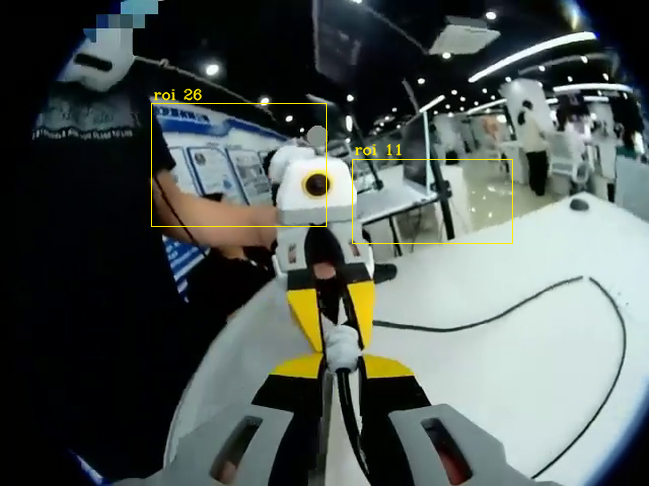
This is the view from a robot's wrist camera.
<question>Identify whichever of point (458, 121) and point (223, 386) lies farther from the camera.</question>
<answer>point (458, 121)</answer>
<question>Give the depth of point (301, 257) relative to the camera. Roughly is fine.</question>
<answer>0.2 m</answer>
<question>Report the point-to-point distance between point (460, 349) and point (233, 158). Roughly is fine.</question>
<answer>2.7 m</answer>
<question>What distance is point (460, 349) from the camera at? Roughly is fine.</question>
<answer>0.3 m</answer>
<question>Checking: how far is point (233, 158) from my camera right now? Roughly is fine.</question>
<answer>2.2 m</answer>
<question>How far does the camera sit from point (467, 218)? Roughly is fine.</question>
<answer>1.8 m</answer>
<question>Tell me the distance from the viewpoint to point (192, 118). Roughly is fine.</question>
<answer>1.5 m</answer>
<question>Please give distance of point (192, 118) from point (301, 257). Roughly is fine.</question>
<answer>2.4 m</answer>
